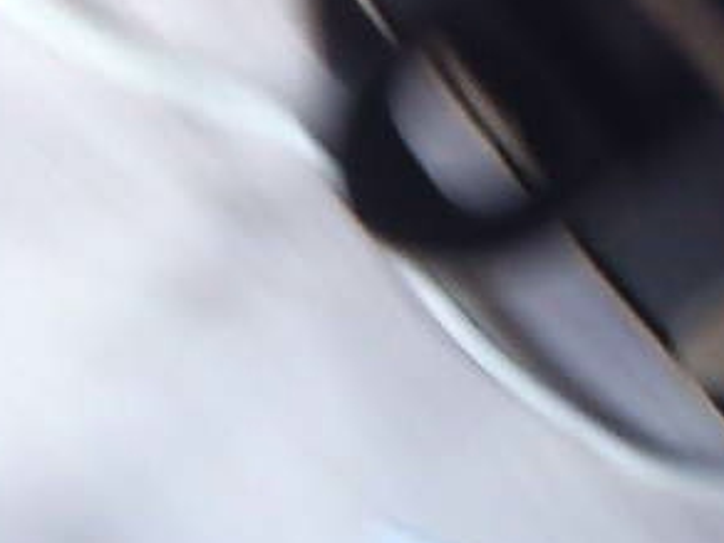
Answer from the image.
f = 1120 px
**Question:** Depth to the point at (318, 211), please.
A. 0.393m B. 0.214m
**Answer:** B.

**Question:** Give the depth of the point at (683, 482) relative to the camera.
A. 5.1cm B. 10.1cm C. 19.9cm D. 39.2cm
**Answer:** C.

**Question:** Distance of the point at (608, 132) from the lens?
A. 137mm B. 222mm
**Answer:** A.

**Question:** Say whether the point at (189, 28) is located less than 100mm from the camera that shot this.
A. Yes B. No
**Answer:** B.

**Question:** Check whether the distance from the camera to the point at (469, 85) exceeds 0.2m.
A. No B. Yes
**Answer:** A.

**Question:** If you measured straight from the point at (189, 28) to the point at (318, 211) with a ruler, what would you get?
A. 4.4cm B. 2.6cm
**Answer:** A.

